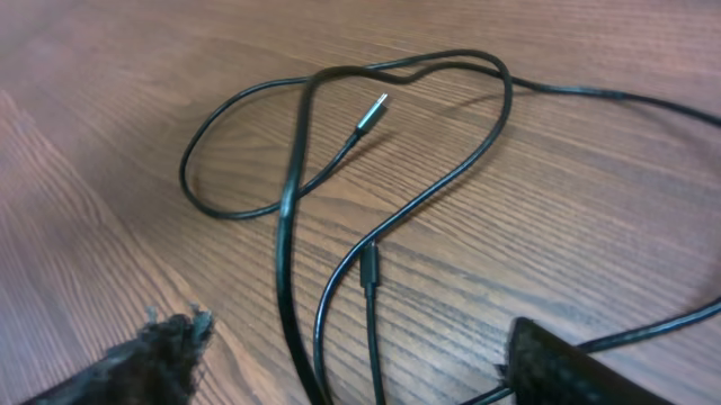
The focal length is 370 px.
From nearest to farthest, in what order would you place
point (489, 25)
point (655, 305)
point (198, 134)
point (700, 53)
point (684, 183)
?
point (655, 305), point (684, 183), point (700, 53), point (489, 25), point (198, 134)

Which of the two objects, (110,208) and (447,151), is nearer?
(447,151)

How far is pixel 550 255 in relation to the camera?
19.3 centimetres

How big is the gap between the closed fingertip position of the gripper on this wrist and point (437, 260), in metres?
0.12

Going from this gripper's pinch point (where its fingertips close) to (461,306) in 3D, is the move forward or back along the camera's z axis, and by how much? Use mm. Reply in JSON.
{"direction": "forward", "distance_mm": 96}

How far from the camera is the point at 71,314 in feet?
0.85

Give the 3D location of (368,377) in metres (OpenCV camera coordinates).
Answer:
(0.006, 0.090, 0.185)

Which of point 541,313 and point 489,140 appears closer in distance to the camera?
point 541,313

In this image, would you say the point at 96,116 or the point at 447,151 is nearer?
the point at 447,151

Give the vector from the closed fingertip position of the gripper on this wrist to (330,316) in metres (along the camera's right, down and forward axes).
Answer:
(-0.015, 0.031, 0.113)

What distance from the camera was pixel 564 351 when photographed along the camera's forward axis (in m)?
0.07

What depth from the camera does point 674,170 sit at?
0.20 metres

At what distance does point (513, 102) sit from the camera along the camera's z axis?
254 millimetres

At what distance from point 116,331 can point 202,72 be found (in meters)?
0.27

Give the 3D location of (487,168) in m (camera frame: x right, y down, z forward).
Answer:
(0.082, -0.021, 0.231)

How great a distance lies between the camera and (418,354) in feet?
0.60

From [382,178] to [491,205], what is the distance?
73 mm

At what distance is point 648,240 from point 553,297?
0.06 m

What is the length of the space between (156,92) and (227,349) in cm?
30.8

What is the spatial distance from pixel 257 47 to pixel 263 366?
0.32 meters

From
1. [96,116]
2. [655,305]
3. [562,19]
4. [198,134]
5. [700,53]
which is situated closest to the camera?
[655,305]

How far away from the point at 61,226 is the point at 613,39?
46.7 centimetres

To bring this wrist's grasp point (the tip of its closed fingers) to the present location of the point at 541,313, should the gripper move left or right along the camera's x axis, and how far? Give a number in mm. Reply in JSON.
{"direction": "right", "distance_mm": 91}

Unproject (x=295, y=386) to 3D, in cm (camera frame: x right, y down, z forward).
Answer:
(-3.3, 9.8, 19.3)

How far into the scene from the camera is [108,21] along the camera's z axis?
0.55m

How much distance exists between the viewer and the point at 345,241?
231mm

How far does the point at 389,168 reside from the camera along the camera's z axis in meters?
0.25
